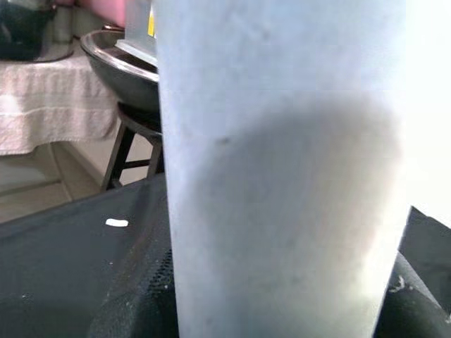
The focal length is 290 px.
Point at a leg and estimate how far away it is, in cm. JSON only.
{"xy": [282, 163], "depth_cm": 4.7}
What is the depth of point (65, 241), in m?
0.268
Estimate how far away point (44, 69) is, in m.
0.595
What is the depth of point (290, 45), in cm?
4.1
